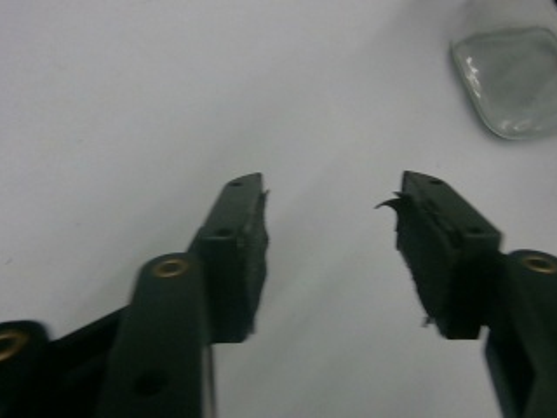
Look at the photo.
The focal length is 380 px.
Roughly how far is point (542, 195) from point (392, 382) in the actual scene?
Answer: 11.9 cm
What's the distance to point (380, 197) from the camera position?
Answer: 17.5 cm
Can you tell how much farther the camera is from point (373, 309) than from point (486, 253)?
Answer: 8.6 cm
